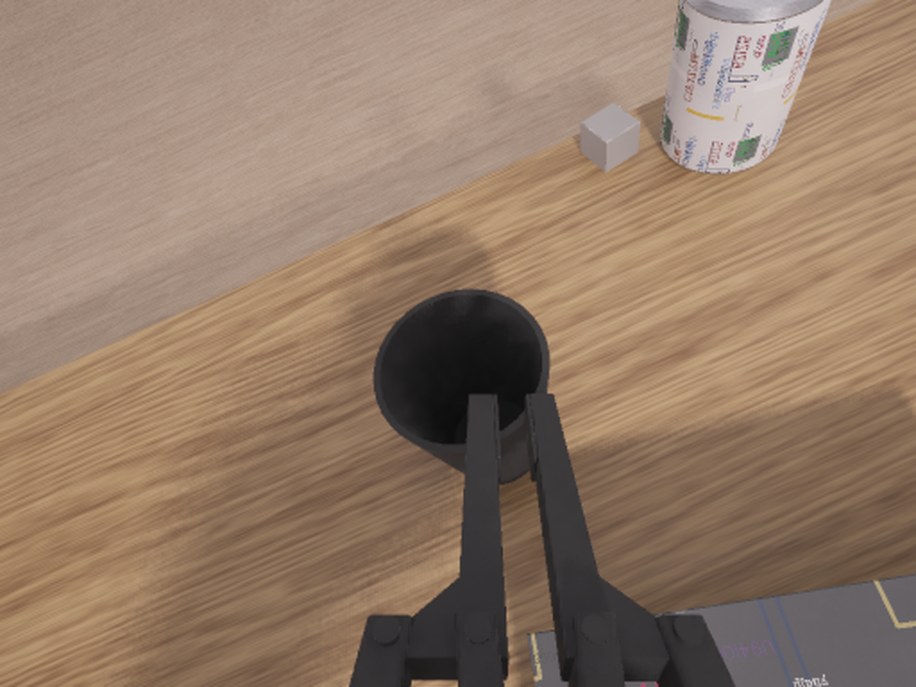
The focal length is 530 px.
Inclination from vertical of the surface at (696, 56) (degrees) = 0
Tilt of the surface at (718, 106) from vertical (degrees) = 0
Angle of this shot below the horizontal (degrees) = 59
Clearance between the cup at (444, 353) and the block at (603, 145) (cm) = 18
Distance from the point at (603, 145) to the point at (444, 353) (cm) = 20
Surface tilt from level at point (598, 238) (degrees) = 0
